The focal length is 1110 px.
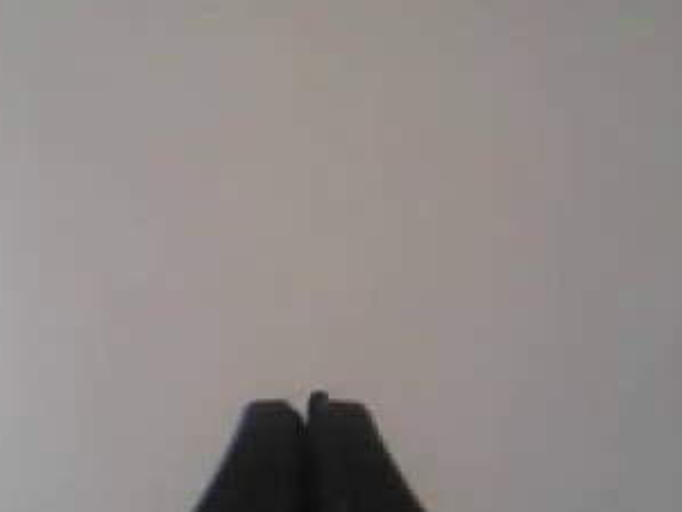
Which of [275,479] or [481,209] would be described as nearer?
[275,479]

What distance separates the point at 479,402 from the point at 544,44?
15.5cm

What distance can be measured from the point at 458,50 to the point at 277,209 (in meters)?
0.099

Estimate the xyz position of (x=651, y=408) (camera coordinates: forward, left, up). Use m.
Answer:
(0.279, -0.075, -0.037)

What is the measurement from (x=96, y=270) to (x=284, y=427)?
20.6 centimetres

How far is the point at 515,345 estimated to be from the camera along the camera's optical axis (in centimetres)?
29.2

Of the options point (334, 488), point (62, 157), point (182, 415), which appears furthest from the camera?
point (62, 157)

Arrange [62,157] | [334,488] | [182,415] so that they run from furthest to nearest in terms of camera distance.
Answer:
[62,157]
[182,415]
[334,488]

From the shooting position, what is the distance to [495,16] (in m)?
0.393

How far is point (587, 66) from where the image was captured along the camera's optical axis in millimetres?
374

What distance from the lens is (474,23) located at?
15.37 inches

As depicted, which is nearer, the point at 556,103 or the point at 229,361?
the point at 229,361

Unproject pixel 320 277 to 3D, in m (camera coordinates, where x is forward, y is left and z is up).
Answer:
(0.306, 0.006, -0.006)

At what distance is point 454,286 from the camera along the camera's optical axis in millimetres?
305

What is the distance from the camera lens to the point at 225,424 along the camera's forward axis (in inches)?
10.72

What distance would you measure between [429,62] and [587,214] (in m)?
0.084

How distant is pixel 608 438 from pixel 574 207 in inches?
3.15

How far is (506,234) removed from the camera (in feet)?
1.049

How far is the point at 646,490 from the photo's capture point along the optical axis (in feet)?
0.862

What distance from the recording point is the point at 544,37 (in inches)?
15.18

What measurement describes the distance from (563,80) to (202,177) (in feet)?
0.410

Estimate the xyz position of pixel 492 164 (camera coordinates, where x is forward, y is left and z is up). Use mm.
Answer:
(341, -46, 28)

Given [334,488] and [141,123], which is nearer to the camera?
[334,488]
